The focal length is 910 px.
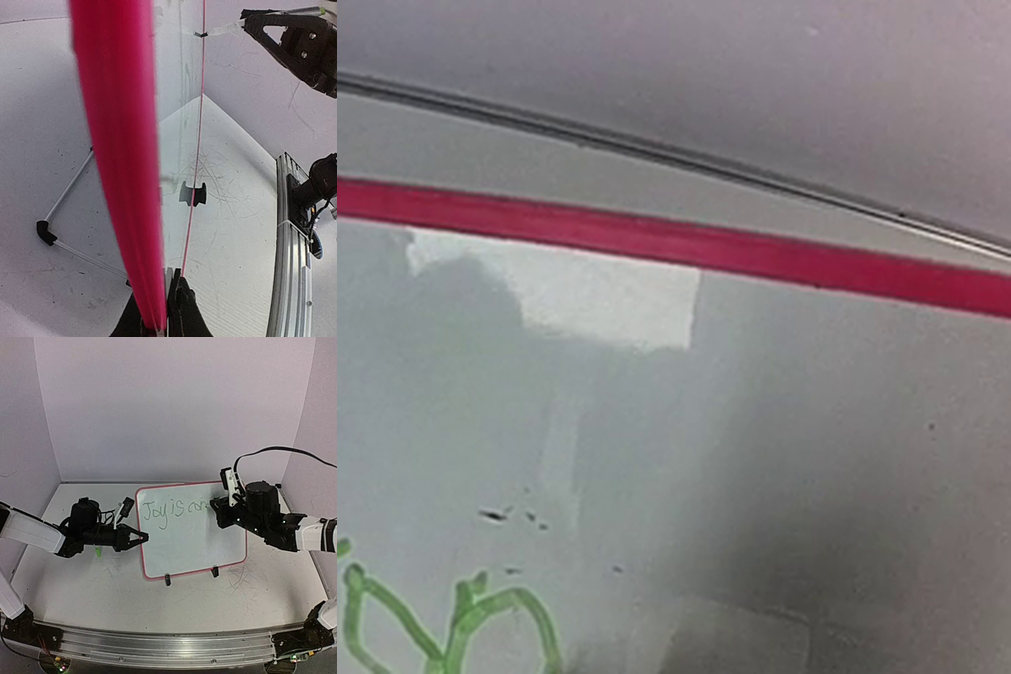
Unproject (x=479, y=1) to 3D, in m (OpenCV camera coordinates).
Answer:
(-0.129, -0.231, 0.580)

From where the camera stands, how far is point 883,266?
123 millimetres

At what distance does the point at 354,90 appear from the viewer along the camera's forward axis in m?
0.650

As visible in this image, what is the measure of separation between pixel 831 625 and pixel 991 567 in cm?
2.6

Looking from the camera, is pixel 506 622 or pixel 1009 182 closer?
pixel 506 622

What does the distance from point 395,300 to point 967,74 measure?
434 mm

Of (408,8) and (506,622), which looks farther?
(408,8)

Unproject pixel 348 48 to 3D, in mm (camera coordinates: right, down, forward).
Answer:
(-254, -231, 660)

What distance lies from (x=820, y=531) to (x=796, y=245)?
4.2 cm

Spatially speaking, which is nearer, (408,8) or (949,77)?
(949,77)

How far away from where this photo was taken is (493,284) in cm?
13.0

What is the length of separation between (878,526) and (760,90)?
0.454 metres

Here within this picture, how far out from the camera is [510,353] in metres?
0.131

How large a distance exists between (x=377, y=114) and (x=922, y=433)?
556mm

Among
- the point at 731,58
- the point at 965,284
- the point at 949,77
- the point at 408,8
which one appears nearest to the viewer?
the point at 965,284

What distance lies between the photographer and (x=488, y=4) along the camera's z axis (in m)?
0.580

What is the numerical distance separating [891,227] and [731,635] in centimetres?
42.3

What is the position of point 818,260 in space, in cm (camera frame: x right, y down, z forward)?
(2.0, -1.0, 12.5)

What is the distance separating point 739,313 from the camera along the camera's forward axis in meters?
0.127

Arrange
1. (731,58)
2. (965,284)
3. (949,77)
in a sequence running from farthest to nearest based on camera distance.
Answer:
(731,58) → (949,77) → (965,284)

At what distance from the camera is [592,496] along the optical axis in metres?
0.134

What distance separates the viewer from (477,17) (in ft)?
1.942

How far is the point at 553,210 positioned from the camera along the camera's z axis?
5.03 inches
